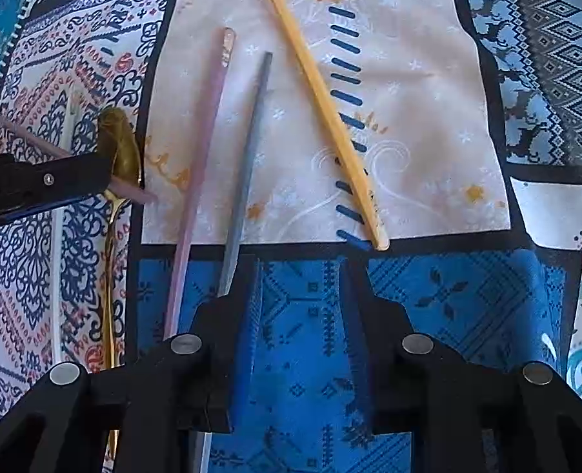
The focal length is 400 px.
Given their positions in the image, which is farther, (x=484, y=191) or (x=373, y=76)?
(x=373, y=76)

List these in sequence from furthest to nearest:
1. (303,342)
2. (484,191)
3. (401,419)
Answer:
(303,342) → (484,191) → (401,419)

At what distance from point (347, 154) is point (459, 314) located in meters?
0.078

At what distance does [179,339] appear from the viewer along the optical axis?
84 mm

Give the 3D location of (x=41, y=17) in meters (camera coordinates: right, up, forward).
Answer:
(-0.211, 0.172, 0.245)

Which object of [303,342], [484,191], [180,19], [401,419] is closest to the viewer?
[401,419]

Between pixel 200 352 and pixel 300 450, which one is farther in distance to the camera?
pixel 300 450

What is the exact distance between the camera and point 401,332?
0.287 feet

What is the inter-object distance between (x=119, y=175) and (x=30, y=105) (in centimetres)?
12.2

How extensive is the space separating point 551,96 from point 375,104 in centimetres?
8.1

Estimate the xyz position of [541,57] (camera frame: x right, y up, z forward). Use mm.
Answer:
(116, 77, 143)

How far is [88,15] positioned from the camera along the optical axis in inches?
8.86

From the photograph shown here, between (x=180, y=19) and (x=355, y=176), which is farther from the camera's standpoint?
(x=180, y=19)

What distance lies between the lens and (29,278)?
20.1 cm

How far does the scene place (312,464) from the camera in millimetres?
146

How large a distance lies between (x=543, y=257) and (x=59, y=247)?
0.237m

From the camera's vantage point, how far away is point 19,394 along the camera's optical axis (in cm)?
19.3

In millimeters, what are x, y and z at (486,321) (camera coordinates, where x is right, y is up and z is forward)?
(72, -34, 134)

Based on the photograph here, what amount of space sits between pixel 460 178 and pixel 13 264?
251 millimetres

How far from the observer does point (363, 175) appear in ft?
0.512

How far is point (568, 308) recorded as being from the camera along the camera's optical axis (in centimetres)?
12.9

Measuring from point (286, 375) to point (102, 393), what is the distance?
93mm

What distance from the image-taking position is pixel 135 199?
0.181 meters
